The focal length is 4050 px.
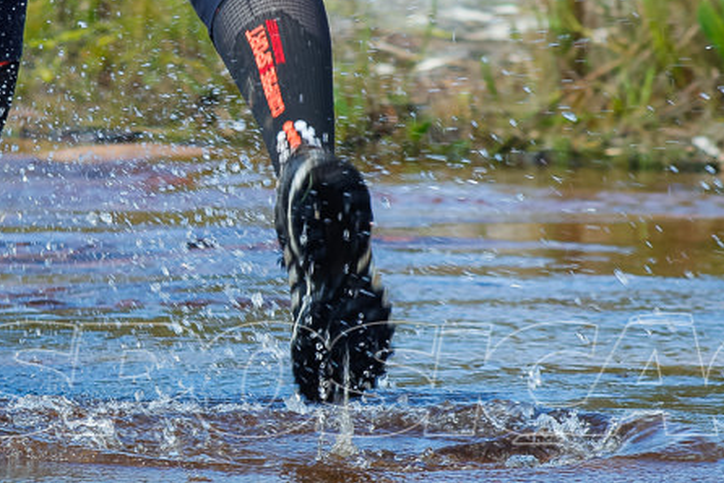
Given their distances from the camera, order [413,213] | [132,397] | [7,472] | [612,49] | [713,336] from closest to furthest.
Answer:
1. [7,472]
2. [132,397]
3. [713,336]
4. [413,213]
5. [612,49]

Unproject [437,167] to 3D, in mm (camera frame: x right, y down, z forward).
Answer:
(201, -197, 10803)

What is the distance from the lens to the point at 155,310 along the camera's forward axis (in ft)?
21.4

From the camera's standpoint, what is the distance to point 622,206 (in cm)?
932

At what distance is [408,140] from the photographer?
11.2 metres

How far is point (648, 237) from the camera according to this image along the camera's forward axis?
8360 mm

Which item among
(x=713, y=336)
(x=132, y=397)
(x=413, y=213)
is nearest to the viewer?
(x=132, y=397)

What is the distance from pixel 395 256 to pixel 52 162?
2.54 m

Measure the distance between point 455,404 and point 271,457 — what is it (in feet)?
2.26

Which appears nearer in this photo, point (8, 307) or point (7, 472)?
point (7, 472)

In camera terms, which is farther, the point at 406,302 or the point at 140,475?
the point at 406,302

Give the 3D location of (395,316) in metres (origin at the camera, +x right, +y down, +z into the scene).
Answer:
(0.05, 0.12, 6.35)

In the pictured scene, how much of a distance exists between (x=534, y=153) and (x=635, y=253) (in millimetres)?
3196

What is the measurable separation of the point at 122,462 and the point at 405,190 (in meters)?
5.65

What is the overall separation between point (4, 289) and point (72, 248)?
922mm

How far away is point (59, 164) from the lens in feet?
33.1

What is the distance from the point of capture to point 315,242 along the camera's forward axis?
4.24 meters

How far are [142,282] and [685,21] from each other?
17.4 feet

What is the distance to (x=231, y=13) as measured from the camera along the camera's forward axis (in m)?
4.51

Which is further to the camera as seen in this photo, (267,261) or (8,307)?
(267,261)

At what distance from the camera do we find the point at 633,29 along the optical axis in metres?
12.3

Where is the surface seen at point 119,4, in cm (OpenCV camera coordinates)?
(-76, -75, 1270)

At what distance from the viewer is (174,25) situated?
12.4 m
